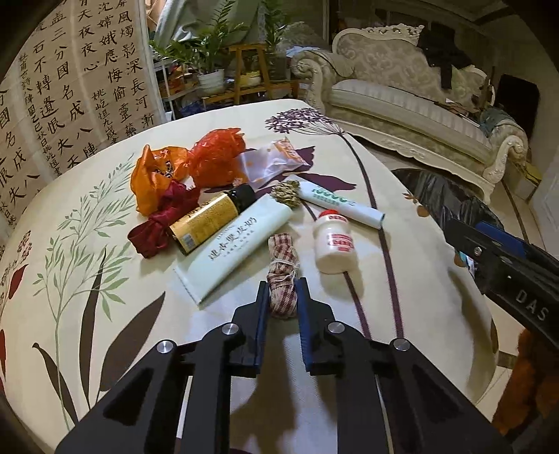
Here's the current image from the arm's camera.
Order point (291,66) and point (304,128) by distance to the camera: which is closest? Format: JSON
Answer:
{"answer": "point (304,128)"}
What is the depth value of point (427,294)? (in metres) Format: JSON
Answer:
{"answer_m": 0.119}
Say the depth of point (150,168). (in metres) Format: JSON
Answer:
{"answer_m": 0.163}
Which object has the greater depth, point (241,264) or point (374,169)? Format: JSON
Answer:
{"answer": "point (374,169)"}
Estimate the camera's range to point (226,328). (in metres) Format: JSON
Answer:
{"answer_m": 0.077}
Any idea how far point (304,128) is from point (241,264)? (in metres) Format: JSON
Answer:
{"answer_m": 0.220}
